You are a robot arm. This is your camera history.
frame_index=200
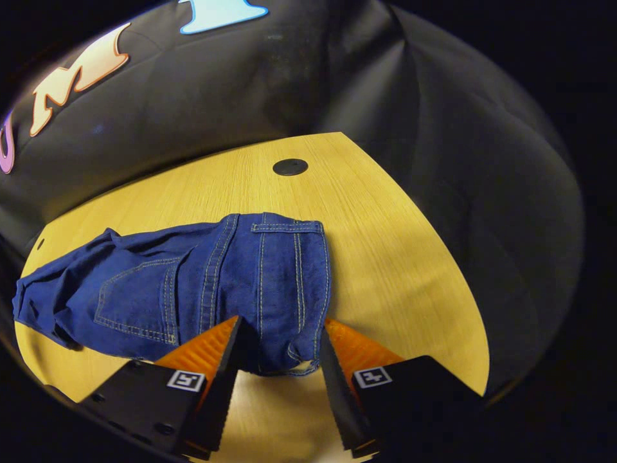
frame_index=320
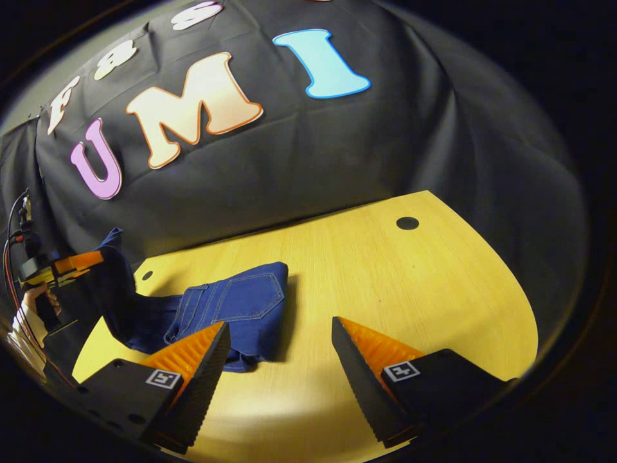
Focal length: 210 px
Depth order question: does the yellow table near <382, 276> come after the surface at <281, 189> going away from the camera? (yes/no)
No
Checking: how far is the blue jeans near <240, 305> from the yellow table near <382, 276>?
0.26 m
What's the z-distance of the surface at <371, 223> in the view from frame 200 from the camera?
0.21 m
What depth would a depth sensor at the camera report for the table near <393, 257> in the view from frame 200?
0.18 m
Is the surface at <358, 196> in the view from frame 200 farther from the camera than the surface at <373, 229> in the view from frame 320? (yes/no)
No
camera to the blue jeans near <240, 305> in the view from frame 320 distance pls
0.31 m
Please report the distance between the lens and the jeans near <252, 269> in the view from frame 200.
0.15 m
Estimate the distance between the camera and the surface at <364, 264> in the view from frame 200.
0.18 m
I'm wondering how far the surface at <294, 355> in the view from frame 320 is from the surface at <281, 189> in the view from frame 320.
0.45 m
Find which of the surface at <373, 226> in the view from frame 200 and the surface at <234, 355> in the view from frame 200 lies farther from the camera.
The surface at <373, 226> in the view from frame 200
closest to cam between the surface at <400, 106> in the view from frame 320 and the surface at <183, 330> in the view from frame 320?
The surface at <183, 330> in the view from frame 320
